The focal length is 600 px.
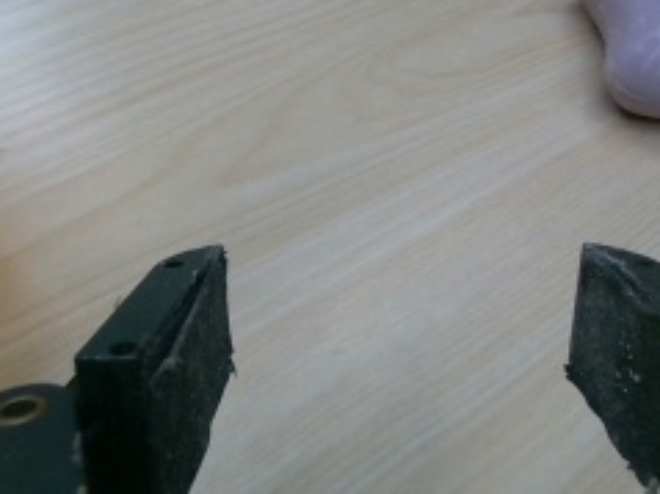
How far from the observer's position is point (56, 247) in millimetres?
181

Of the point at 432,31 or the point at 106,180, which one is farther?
the point at 432,31

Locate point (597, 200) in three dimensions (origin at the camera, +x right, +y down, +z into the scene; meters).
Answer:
(0.095, -0.017, 0.207)

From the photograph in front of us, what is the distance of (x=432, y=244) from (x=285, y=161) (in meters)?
0.058

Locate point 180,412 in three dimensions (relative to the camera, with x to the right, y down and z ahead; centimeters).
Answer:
(-1.9, 2.1, 7.7)

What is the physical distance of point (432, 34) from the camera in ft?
0.827

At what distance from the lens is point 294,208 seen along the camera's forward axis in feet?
0.640

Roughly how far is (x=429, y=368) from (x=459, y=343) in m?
0.013

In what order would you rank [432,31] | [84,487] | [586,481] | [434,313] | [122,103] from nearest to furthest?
[84,487] → [586,481] → [434,313] → [122,103] → [432,31]

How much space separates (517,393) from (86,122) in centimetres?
16.5

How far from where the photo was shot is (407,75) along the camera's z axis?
23.6 centimetres

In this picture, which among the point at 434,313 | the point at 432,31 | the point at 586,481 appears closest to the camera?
the point at 586,481

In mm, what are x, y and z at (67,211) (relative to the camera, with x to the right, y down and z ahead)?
(-81, -11, 188)

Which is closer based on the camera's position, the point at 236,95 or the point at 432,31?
the point at 236,95

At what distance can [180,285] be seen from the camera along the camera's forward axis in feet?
0.277

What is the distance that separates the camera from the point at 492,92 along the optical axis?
9.25 inches

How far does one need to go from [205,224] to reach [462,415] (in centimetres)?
9.5

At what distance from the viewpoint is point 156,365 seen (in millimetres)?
71

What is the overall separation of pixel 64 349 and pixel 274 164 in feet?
0.285

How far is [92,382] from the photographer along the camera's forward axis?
0.068m

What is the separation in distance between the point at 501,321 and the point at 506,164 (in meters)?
0.065

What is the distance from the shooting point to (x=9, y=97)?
21.3 centimetres

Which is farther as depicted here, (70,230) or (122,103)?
(122,103)
